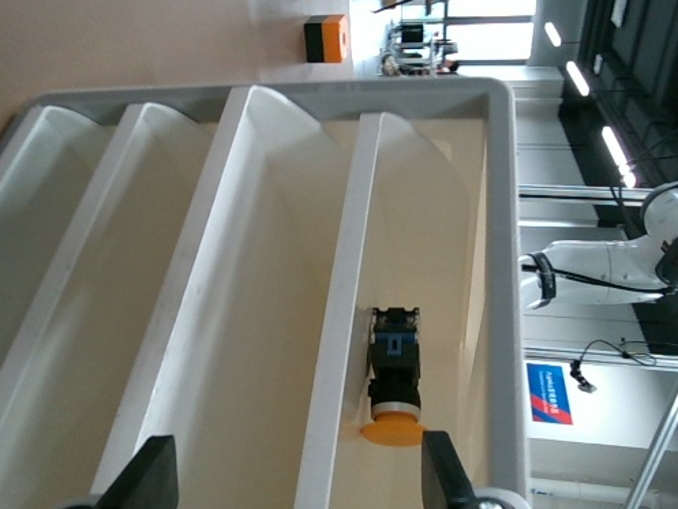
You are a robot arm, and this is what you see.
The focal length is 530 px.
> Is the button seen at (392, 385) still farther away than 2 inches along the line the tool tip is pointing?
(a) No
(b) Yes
b
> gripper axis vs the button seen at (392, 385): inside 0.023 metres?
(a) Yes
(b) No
b
